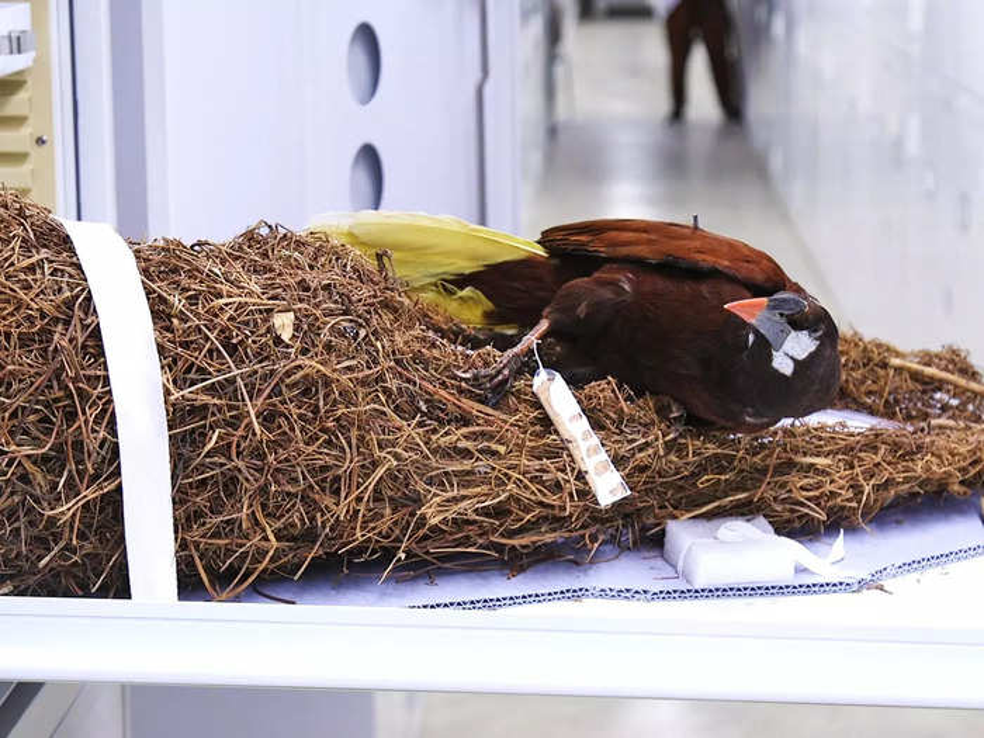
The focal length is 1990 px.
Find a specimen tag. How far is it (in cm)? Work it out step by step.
Position in the image: (579, 436)
Edges: (540, 369), (616, 499)
Size in pixels = √((616 − 540)² + (499 − 369)²) = 151 px
True size ≈ 8.2 cm
Distance = focal length × true size / size in pixels = 1990 × 8.2 / 151 = 108.1 cm
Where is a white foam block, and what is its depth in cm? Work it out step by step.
Position in the image: (737, 562)
Edges: (678, 568), (794, 560)
Size in pixels = √((794 − 678)² + (568 − 560)²) = 116 px
True size ≈ 6.3 cm
Distance = focal length × true size / size in pixels = 1990 × 6.3 / 116 = 108.1 cm
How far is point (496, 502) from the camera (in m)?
1.064
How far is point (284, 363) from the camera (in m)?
1.024
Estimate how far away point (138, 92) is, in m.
1.316
